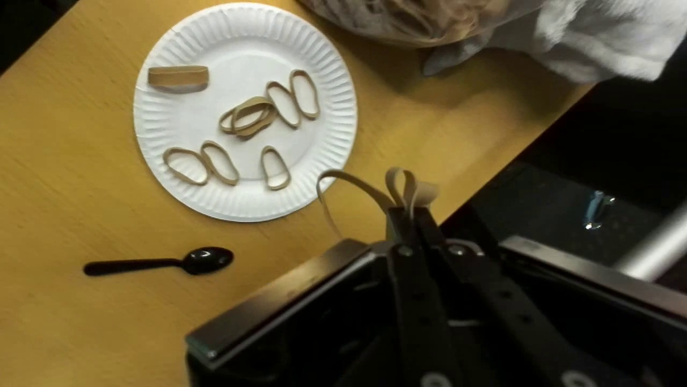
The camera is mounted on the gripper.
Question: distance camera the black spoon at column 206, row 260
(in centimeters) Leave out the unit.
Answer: 45.3

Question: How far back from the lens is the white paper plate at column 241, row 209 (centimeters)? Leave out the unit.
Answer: 44.4

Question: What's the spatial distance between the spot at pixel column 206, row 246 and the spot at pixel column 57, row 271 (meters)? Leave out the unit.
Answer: 0.154

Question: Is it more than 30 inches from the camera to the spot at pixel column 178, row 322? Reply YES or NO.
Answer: NO

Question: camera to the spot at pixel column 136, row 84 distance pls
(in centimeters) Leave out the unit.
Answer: 37.7

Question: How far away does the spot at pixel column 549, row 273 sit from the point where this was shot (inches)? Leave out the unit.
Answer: 4.4

